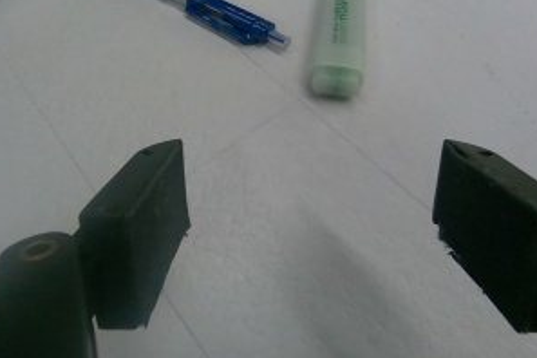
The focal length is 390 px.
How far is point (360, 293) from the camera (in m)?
0.13
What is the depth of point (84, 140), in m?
0.17
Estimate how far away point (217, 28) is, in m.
0.20
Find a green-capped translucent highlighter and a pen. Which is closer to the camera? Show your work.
Green-capped translucent highlighter: pixel (337, 67), depth ≈ 17.2 cm
Pen: pixel (214, 13), depth ≈ 20.2 cm
Compare the depths: 17.2 < 20.2
Closer to the camera: green-capped translucent highlighter
